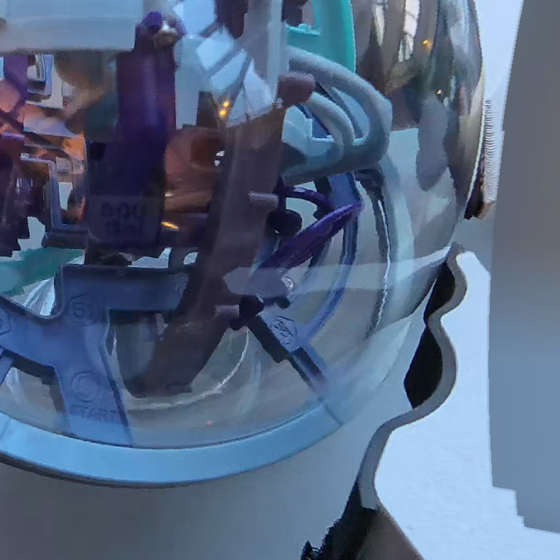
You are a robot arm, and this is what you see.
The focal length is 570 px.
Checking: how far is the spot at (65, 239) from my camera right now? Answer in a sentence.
It's 9.5 cm away.

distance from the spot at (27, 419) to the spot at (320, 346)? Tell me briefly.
Approximately 5.8 cm.

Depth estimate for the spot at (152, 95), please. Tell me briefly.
Around 9.3 cm.

